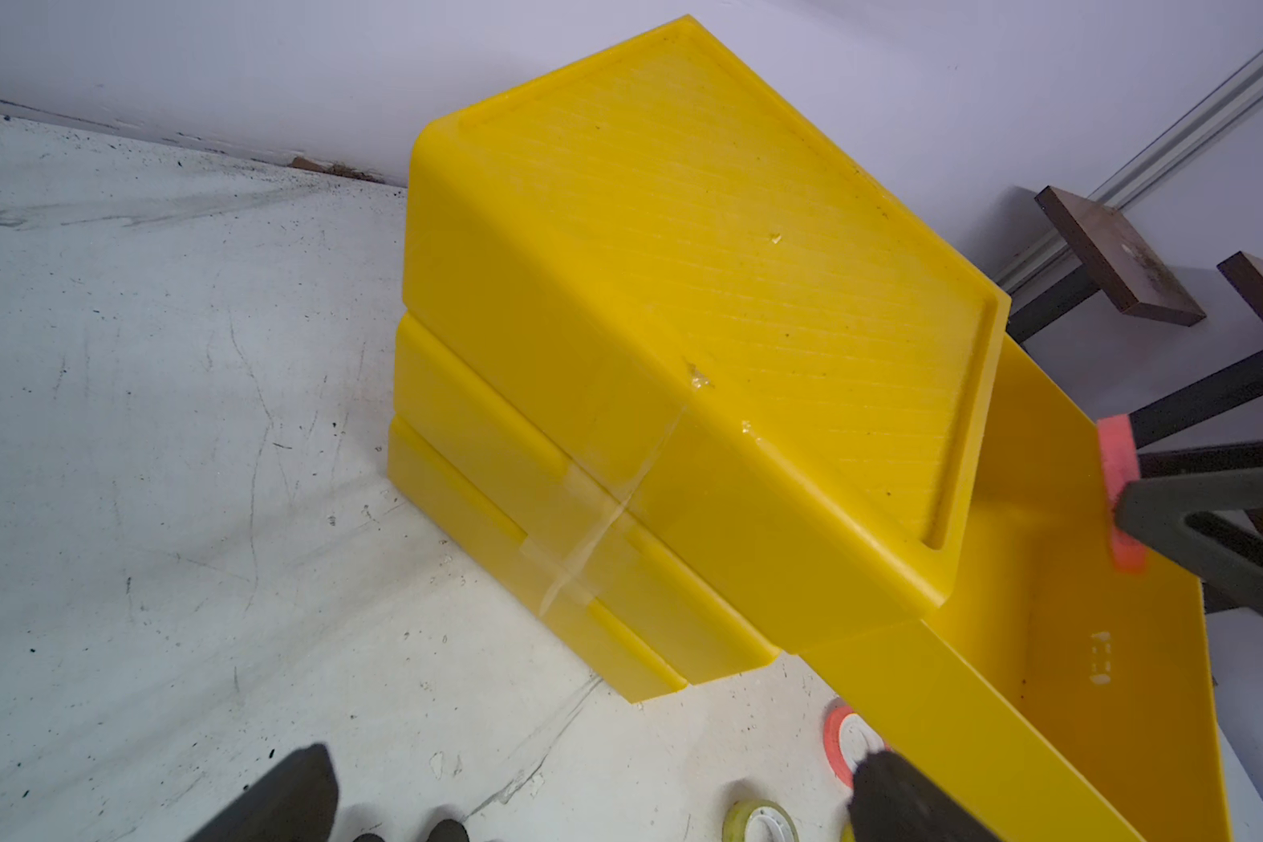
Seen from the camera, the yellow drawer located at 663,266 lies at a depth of 17.8 cm.
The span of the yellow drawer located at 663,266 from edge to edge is 20.1 cm.
